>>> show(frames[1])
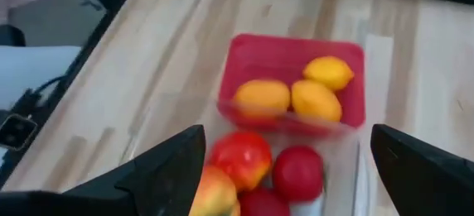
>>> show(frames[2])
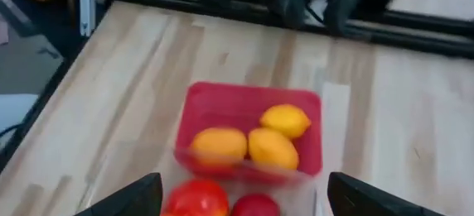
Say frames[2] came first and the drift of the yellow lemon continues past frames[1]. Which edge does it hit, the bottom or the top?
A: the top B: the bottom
A
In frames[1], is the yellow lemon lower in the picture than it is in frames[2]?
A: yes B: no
B
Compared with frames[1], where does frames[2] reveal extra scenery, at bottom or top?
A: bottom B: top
B
